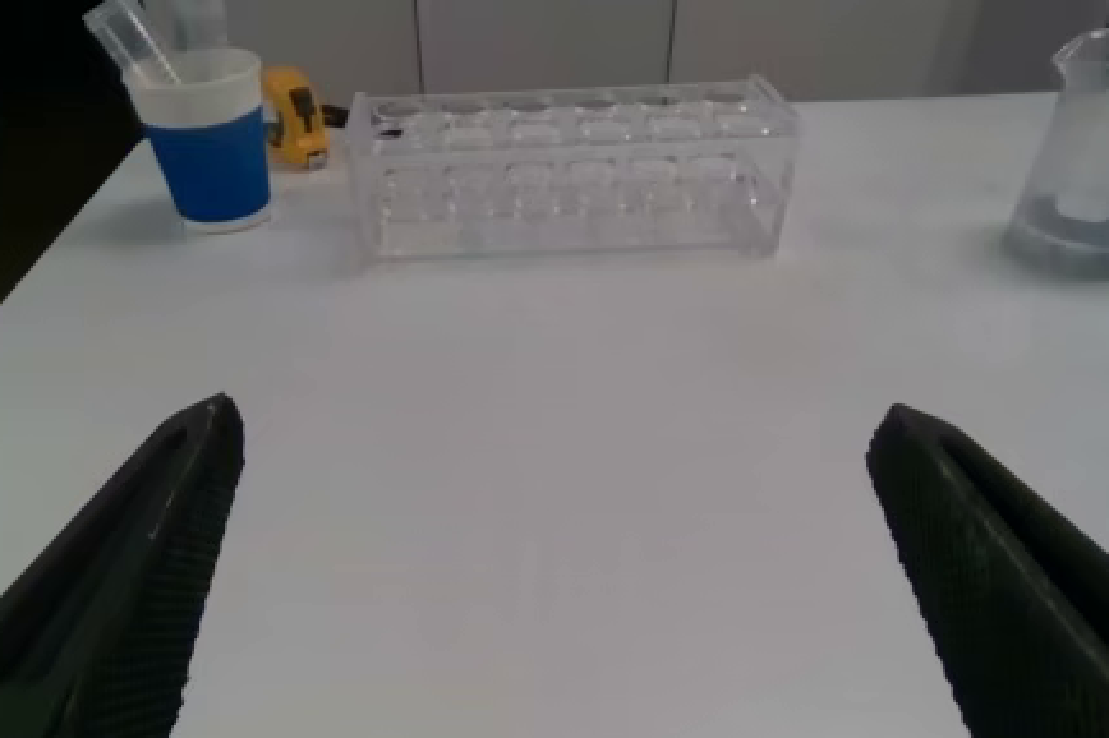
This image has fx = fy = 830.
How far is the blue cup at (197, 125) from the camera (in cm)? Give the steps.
True span ≈ 10.3 cm
Edges: (191, 51), (206, 231)
Span in the image = √((206 − 191)² + (231 − 51)²) = 181 px
Distance from the camera = focal length × true span / span in the image = 830 × 10.3 / 181 = 47.2 cm
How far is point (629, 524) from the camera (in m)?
0.31
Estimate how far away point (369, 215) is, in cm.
45.5
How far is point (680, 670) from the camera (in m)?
0.26
